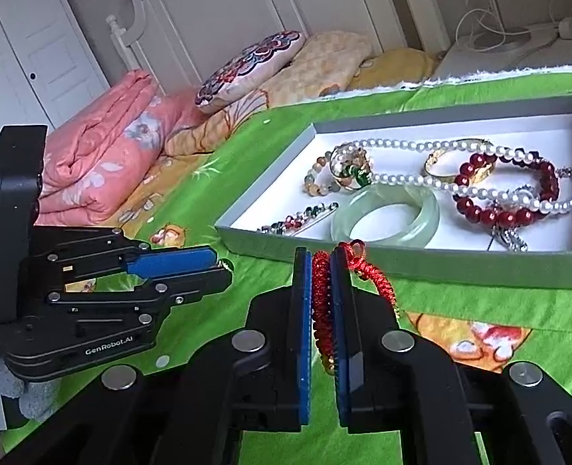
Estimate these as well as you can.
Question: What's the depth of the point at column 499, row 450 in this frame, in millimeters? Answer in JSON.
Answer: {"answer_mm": 59}

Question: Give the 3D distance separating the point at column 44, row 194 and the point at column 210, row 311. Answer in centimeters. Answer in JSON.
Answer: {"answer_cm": 109.2}

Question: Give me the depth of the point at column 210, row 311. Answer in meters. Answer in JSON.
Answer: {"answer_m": 0.313}

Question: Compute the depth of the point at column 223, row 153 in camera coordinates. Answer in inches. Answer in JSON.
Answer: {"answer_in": 21.9}

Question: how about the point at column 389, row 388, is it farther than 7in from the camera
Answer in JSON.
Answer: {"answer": false}

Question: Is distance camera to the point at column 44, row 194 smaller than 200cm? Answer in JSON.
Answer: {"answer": true}

